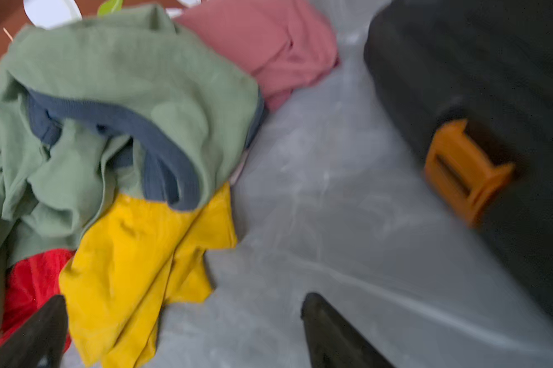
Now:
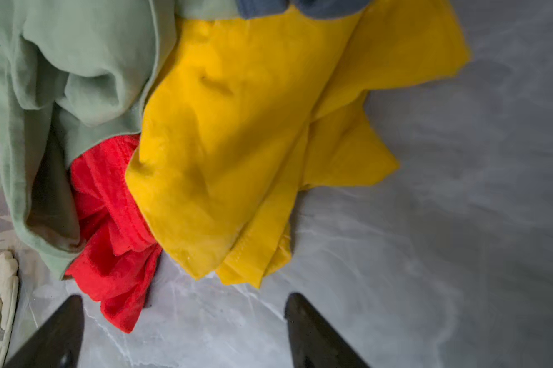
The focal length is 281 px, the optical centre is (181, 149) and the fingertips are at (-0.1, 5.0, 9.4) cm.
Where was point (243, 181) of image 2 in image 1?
[131, 289]
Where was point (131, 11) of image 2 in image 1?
[93, 186]
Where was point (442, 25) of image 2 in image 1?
[227, 225]
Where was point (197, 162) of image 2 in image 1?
[108, 273]
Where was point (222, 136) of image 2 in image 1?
[125, 259]
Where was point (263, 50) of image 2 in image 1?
[154, 217]
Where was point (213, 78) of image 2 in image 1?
[127, 225]
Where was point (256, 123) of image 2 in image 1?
[144, 255]
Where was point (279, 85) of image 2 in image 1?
[158, 237]
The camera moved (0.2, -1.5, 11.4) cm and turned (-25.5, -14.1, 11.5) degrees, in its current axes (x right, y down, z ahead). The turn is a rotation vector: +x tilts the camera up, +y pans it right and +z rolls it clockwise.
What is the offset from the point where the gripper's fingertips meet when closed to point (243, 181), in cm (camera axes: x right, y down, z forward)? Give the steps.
In image 1: (131, 289)
Lens distortion: small, but non-square pixels can throw off triangulation
Depth ≈ 12.6 cm
Right of the camera = (x − centre x) × depth / focal length = (243 − 181) × 12.6 / 281 = 2.8 cm
Down from the camera = (y − centre y) × depth / focal length = (181 − 149) × 12.6 / 281 = 1.4 cm
From the fingertips = (right, down, depth) − fingertips = (2.8, 1.4, 12.6) − (-0.1, 5.0, 9.4) = (2.9, -3.6, 3.2) cm
Between the fingers? no
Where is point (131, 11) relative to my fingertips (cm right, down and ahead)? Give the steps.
In image 1: (93, 186)
Lens distortion: small, but non-square pixels can throw off triangulation
Depth ≈ 10.3 cm
Right of the camera ≈ -1.8 cm
Down from the camera ≈ -4.8 cm
From the fingertips = (right, down, depth) − fingertips = (-1.8, -4.8, 10.3) − (-0.1, 5.0, 9.4) = (-1.7, -9.8, 0.9) cm
Between the fingers? no
